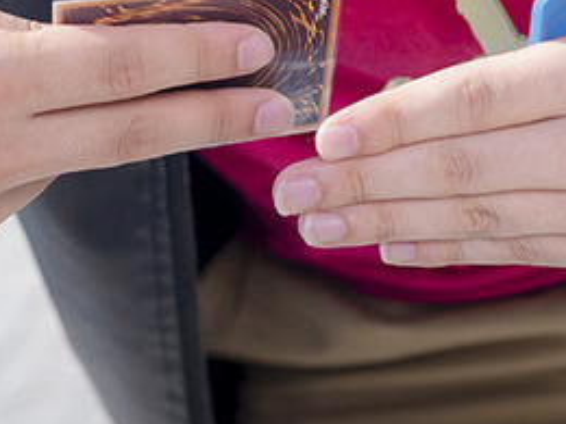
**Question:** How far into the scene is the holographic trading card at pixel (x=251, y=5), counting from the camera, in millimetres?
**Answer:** 536 millimetres

